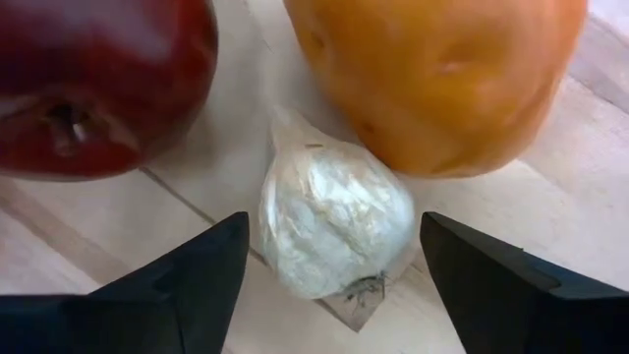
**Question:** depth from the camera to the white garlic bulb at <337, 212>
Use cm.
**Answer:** Its depth is about 7.7 centimeters.

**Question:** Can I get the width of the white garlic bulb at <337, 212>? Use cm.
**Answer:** Around 4.0 centimeters, I'd say.

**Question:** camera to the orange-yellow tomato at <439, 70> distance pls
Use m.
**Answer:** About 0.062 meters from the camera.

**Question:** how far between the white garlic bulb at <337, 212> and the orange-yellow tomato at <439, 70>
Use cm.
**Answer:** ~3.8 centimeters

